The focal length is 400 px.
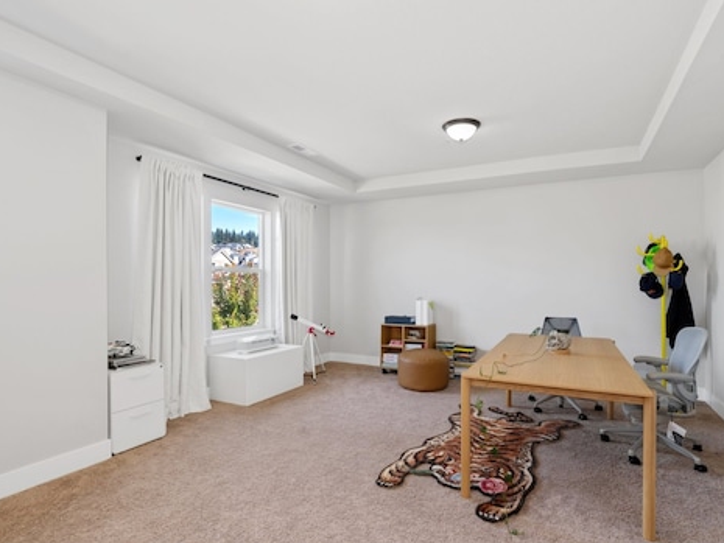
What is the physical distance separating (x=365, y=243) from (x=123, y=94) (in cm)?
369

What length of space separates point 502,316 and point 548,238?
1126 millimetres

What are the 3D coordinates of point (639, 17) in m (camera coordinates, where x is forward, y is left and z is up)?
(2.10, -1.47, 1.33)

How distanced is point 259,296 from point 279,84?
292 cm

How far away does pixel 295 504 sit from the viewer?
7.20 feet

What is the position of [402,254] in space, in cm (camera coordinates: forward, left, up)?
(583, -61, 23)

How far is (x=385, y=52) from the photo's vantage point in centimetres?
254

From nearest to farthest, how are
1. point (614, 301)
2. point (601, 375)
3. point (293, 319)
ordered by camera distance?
point (601, 375) < point (614, 301) < point (293, 319)

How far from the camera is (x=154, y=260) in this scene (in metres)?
3.78

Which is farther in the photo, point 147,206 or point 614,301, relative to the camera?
point 614,301

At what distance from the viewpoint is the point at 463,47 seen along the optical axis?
2.46 meters

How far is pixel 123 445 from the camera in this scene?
9.93ft

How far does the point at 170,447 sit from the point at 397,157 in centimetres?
349

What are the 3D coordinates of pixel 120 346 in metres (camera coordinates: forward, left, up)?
(3.37, 1.91, -0.61)

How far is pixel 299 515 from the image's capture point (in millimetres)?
2085

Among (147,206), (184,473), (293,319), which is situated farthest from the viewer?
(293,319)

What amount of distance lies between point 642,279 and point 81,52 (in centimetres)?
503

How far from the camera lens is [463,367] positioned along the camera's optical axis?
516cm

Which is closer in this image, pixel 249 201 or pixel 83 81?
pixel 83 81

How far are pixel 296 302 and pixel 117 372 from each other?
103 inches

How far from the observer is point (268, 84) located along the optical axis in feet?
9.84

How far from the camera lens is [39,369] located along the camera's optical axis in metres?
2.64

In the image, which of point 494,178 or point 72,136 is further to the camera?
point 494,178
